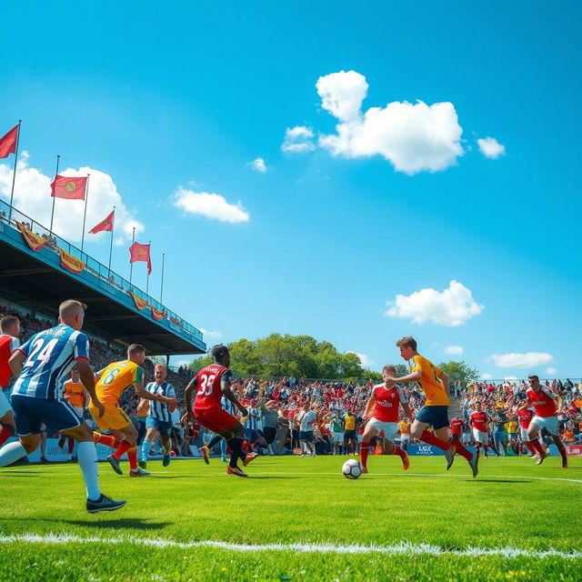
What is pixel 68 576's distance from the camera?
301 cm

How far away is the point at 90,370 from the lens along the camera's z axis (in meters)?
5.26

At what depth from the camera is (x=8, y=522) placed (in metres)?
4.73

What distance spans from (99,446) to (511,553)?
17782 mm

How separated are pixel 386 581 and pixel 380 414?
8.88 metres

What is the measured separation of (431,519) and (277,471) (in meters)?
8.27

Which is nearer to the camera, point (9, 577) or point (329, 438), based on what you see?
point (9, 577)

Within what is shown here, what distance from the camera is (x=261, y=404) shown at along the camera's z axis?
90.2 feet

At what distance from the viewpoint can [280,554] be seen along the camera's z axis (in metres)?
3.46

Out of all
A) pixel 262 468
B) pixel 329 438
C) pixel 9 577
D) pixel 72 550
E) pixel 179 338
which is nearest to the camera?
pixel 9 577

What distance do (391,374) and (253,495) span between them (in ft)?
15.7

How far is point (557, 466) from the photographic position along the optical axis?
14.9 m

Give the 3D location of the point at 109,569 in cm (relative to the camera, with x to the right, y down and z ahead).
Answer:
(-104, 160, 314)

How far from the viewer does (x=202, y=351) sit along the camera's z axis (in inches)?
2197

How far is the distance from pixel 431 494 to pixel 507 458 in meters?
17.4

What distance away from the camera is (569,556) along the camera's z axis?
3.41 m

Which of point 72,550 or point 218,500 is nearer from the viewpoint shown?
point 72,550

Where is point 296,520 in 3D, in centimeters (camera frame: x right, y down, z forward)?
(4, 198, 470)

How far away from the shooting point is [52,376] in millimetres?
5230

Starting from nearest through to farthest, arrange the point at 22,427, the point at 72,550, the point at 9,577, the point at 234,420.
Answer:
the point at 9,577 → the point at 72,550 → the point at 22,427 → the point at 234,420

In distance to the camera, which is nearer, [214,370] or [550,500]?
[550,500]

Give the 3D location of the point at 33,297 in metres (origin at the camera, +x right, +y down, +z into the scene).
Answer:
(-16.99, 0.45, 36.00)

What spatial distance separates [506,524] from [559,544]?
0.82 m
